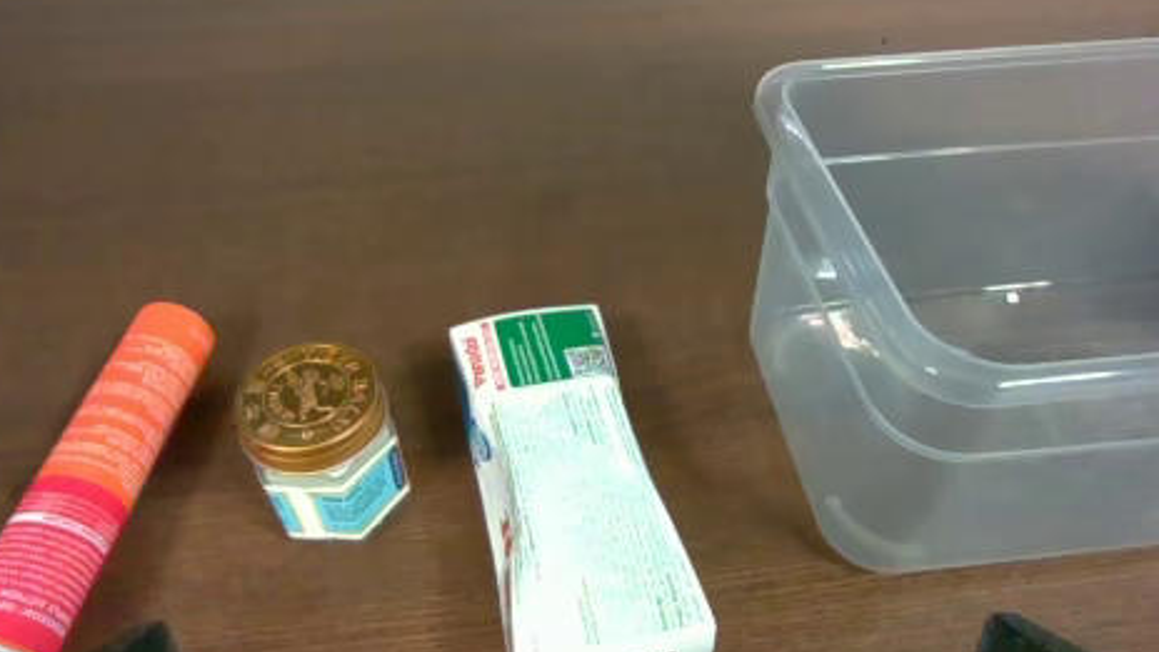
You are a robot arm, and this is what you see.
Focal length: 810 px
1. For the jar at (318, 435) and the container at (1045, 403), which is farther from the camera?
The jar.
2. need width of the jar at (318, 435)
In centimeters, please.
3.8 centimeters.
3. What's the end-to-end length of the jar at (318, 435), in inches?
2.3 inches.
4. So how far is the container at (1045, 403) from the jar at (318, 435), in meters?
0.176 meters.
